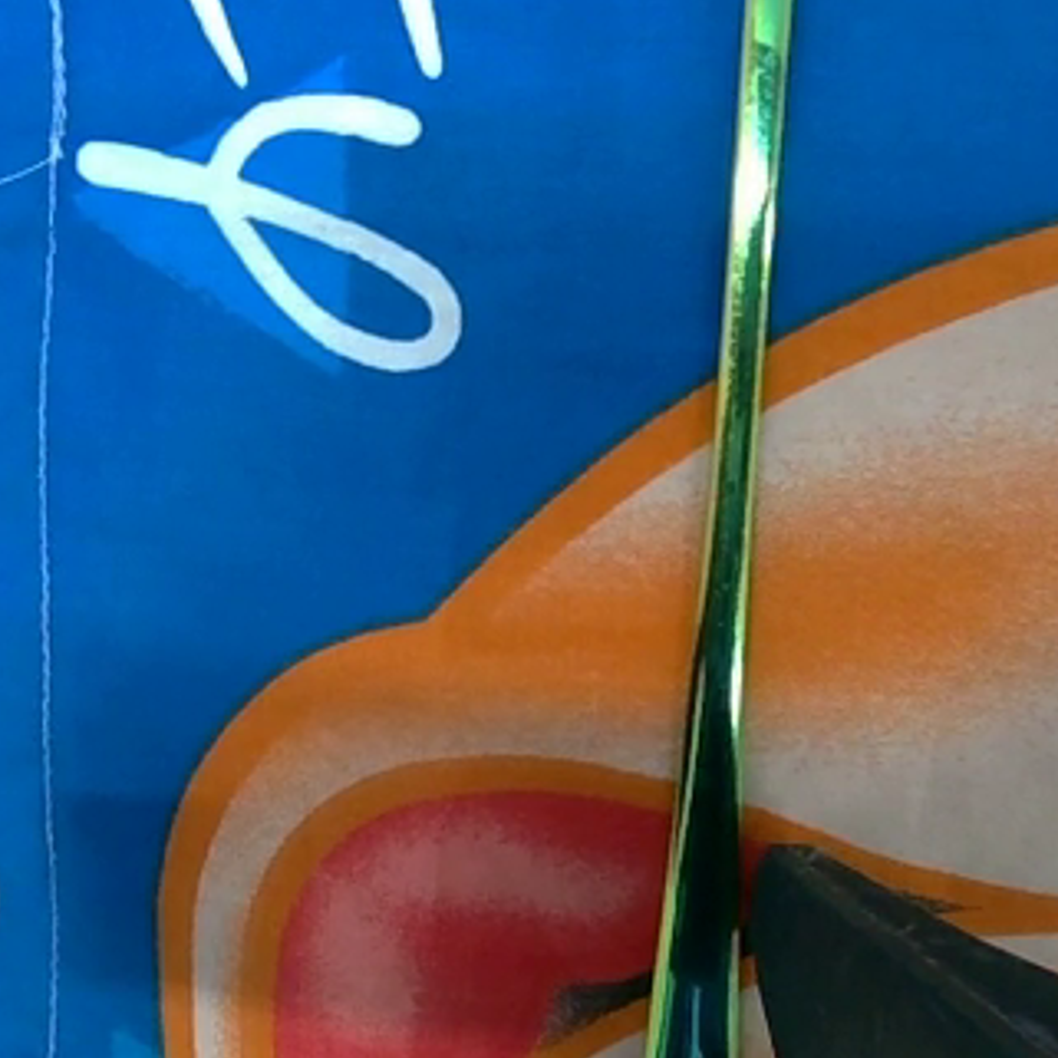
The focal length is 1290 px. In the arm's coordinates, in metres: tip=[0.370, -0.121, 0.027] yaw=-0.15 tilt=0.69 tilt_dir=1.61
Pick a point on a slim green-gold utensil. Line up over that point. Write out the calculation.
Slim green-gold utensil: pixel (726, 571)
Going straight down, the gripper lands at: (380, 850)
Error right in the image ≈ 0.039 m
Error up in the image ≈ 0.034 m
Image right, in the arm's axes = (cos(yaw), sin(yaw)) = (cos(-0.15), sin(-0.15)) = (0.989, -0.149)
Image up, in the arm's axes = (-sin(yaw), cos(yaw)) = (0.149, 0.989)
Move = error right × image right + error up × image up = 0.039 × (0.989, -0.149) + 0.034 × (0.149, 0.989) = (0.044, 0.028) m
Target = tip + move = (0.370, -0.121) + (0.044, 0.028) = (0.414, -0.093) m
Length of the move = √(0.044² + 0.028²) = 0.052 m
Lined up already (within 0.02 m)? 0.052 ≥ 0.02, so no
